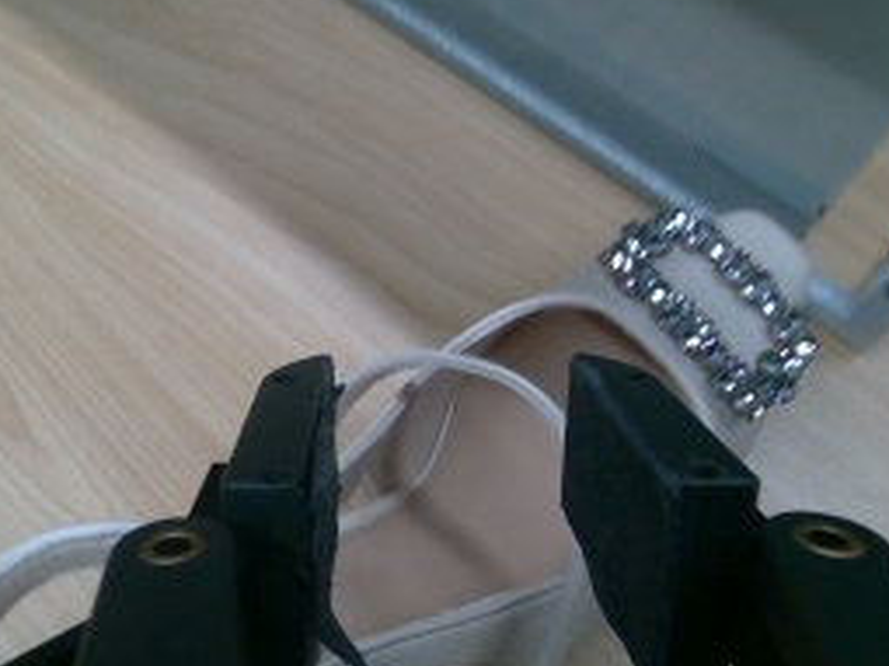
The estimate for the length of the rhinestone buckle at (758,381) is 0.057 m.
The camera sees the rhinestone buckle at (758,381) at a depth of 0.184 m.
The distance from the rhinestone buckle at (758,381) to the sandal at (685,301) is 0.026 m.
